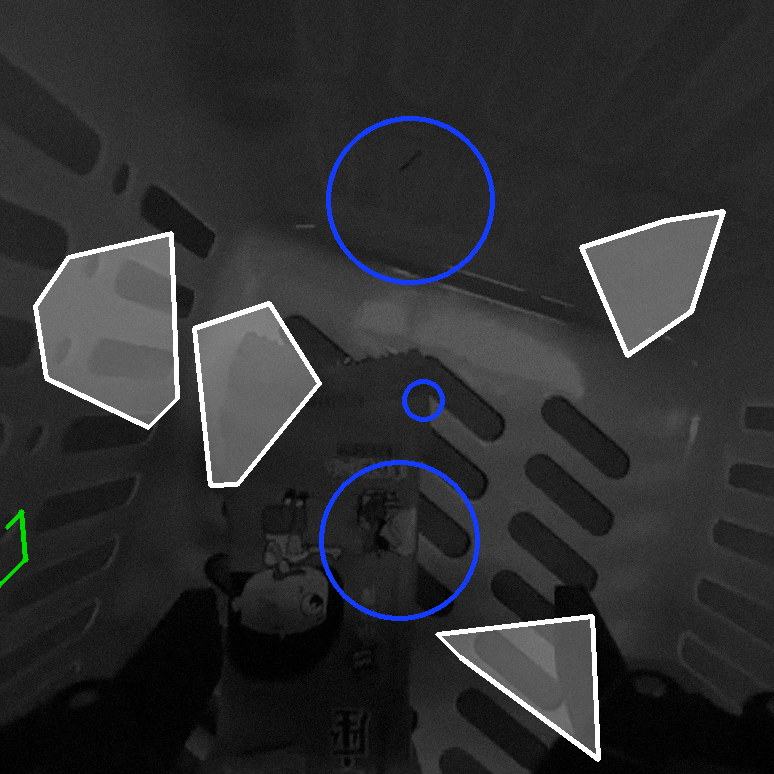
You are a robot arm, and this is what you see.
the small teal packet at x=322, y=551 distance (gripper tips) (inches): 0.8
